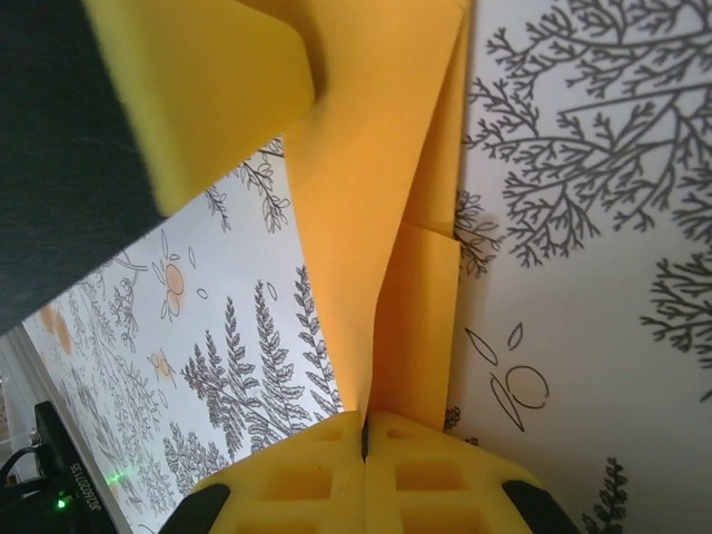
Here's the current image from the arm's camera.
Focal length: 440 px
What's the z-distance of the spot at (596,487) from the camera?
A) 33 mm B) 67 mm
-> B
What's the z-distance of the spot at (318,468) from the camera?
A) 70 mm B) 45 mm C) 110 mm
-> A
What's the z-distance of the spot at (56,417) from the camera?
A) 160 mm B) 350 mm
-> B
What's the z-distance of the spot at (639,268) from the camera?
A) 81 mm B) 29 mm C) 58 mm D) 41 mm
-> C
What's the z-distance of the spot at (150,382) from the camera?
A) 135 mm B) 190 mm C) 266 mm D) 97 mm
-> B
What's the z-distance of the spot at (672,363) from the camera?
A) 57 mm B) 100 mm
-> A
